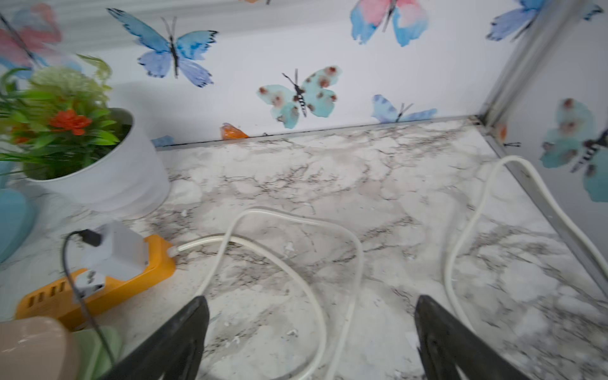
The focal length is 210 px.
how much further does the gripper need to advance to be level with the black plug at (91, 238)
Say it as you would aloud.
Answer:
ten centimetres
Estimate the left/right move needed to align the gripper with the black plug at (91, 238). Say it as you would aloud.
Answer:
twenty-one centimetres to the left
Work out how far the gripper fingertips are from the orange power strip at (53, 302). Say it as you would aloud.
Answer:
thirty-two centimetres
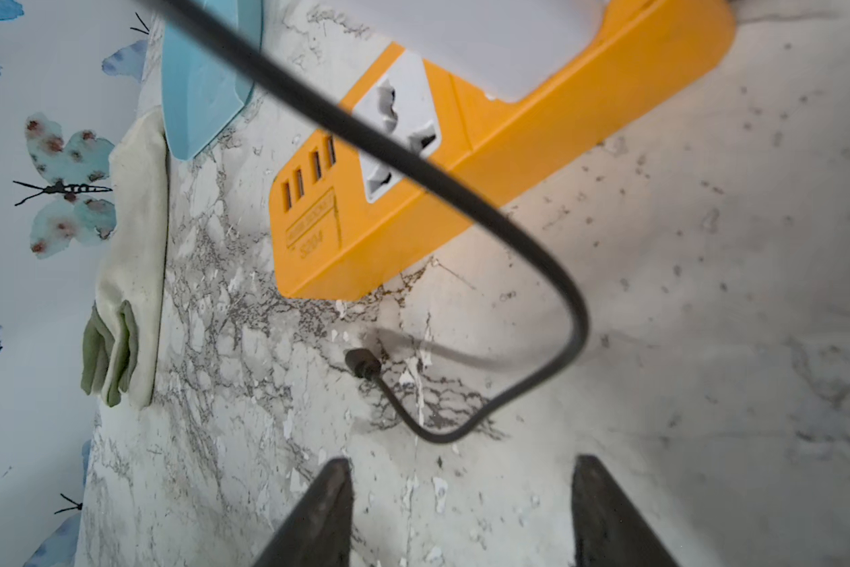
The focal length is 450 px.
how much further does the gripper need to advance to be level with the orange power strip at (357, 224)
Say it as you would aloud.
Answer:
six centimetres
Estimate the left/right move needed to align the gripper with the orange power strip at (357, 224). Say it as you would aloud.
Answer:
three centimetres to the left
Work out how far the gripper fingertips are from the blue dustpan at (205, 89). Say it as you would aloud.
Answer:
thirty-five centimetres
